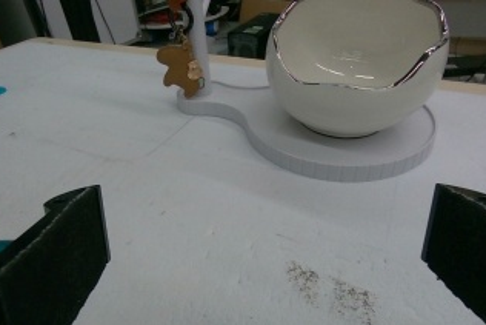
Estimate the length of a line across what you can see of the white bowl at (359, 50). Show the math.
True size ≈ 12.3 cm
Edge pixels: (268, 68), (443, 68)
Size in pixels = 443 - 268 = 175 px
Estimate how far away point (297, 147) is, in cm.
27.2
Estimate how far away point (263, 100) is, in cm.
33.7
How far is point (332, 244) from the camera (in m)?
0.211
